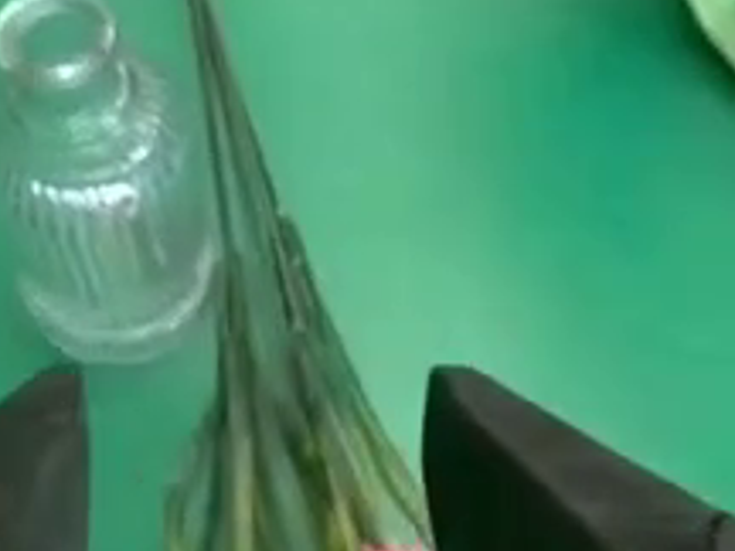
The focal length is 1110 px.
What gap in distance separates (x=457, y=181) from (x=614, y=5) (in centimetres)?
9.8

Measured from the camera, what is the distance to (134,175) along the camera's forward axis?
27.5 cm

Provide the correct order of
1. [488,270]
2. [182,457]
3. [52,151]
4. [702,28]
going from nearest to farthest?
[52,151], [182,457], [488,270], [702,28]

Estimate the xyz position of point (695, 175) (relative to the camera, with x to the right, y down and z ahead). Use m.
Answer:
(0.106, -0.034, 0.392)

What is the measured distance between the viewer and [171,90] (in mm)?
393

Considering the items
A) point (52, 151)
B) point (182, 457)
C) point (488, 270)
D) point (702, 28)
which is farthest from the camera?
point (702, 28)

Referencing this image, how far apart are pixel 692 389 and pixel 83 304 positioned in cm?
18.5

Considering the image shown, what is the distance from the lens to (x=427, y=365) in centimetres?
35.3

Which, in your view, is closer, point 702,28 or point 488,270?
point 488,270

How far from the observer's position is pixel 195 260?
1.090 feet

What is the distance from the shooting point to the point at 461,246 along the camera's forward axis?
373 mm

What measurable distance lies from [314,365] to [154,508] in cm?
6.6

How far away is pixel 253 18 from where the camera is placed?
0.410m

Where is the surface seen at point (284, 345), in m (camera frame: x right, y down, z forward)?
(-0.027, 0.022, 0.351)

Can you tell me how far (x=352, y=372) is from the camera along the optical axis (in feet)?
1.146

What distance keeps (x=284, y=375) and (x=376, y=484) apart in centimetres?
4.4

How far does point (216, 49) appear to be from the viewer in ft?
1.317

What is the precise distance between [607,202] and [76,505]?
0.312 metres

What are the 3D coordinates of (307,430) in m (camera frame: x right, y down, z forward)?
(-0.019, 0.047, 0.338)

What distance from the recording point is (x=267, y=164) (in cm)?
38.2

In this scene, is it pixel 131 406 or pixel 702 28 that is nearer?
pixel 131 406

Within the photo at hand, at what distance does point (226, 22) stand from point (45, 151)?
0.162 meters
